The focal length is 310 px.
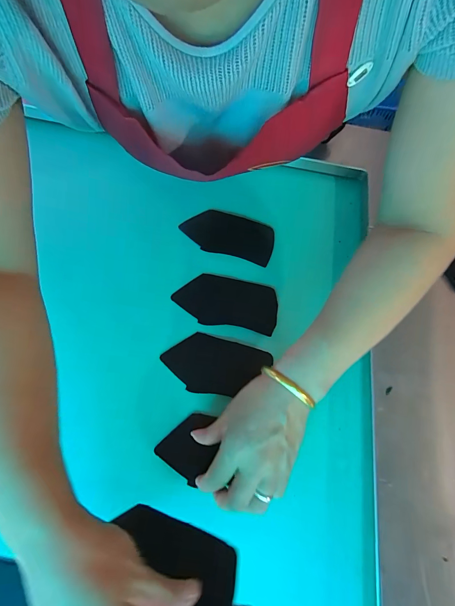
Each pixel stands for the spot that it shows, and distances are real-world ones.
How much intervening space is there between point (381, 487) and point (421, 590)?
0.284ft

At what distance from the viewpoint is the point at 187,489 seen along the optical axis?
320 mm

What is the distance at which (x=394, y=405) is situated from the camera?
348 mm

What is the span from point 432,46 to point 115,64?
0.192 m

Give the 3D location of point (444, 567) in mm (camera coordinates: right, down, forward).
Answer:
(208, 254, 293)

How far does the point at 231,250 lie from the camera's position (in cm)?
43.6

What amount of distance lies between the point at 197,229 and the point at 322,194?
0.683 ft

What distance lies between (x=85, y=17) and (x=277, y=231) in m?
0.322

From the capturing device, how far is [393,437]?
0.338 meters

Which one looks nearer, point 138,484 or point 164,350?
point 138,484

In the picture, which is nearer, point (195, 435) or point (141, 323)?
point (195, 435)

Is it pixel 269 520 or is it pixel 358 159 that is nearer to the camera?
pixel 269 520

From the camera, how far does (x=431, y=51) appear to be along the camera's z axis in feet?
0.594

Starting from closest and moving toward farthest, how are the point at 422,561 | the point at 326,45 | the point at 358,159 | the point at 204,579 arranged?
the point at 326,45 < the point at 204,579 < the point at 422,561 < the point at 358,159

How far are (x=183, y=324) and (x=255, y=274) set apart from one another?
0.393 ft

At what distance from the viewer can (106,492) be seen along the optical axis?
0.301 meters

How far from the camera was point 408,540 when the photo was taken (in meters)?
0.301

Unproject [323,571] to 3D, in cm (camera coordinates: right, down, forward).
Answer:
(9.6, 26.9, 30.7)

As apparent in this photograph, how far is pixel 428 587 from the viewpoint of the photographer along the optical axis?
28.6cm

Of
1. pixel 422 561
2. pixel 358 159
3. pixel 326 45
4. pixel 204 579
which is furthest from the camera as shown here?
pixel 358 159

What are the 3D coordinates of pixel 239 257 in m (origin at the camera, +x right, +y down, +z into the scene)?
(0.017, -0.064, 0.431)

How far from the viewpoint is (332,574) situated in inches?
12.05

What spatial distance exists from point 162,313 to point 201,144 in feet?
0.656
